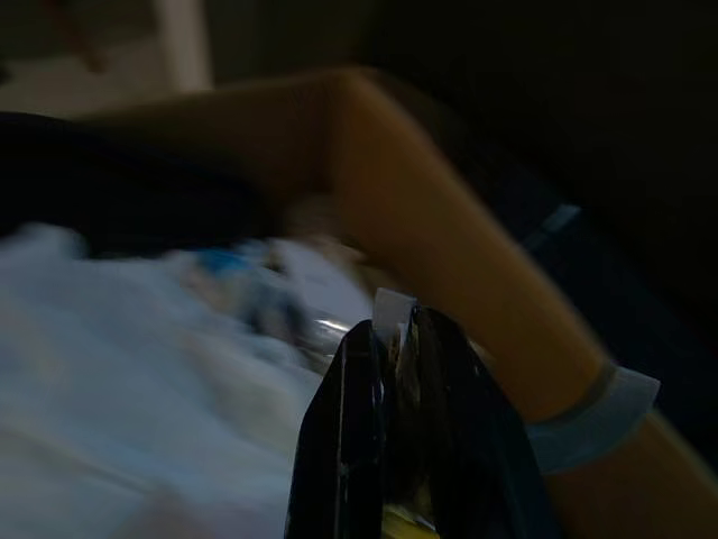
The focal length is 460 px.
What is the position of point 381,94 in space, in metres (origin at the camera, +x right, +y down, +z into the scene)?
(0.017, -0.124, 0.332)

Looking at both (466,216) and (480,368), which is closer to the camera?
(480,368)

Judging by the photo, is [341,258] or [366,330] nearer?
[366,330]

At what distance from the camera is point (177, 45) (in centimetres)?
82.9

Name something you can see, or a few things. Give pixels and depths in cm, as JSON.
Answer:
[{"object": "thin scrap", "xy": [393, 308], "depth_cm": 10.6}]

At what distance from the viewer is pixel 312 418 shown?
74 millimetres

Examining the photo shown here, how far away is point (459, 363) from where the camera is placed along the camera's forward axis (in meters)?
0.08

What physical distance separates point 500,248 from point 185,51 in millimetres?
798

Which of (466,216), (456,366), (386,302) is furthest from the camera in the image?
(466,216)

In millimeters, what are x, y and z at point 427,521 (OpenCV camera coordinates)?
(11, 42, 73)

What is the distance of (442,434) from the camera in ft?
0.23

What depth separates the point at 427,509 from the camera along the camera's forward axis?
73 mm

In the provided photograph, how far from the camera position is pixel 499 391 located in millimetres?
79

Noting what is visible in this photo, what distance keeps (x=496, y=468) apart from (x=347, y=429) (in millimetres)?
22

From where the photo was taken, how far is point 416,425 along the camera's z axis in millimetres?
83

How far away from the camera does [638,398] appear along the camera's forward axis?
88 mm

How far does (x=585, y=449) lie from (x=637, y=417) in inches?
0.49
